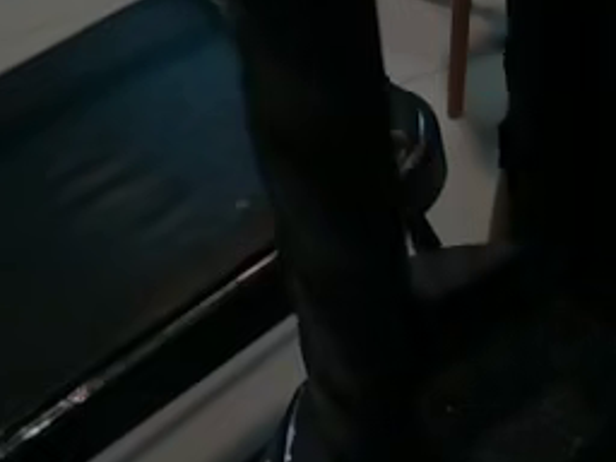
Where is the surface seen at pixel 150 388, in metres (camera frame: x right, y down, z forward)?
(-0.081, 0.082, 0.522)

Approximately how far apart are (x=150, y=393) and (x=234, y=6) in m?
0.484

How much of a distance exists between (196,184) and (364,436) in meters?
0.542

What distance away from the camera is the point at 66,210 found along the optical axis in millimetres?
615

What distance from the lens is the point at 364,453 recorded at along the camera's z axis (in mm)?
65

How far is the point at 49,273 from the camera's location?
1.874 ft

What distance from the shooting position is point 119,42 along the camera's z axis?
772mm

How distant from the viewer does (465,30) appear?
1.108 m

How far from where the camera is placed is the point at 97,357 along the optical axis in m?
0.513

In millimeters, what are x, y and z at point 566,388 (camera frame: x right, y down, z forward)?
(17, 11, 65)

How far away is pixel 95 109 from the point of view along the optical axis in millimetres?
705

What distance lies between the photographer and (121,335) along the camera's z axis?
520 millimetres

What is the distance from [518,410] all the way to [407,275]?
0.042ft

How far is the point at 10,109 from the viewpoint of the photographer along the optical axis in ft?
2.421

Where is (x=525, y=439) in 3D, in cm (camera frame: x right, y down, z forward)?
(1.4, 1.3, 6.3)
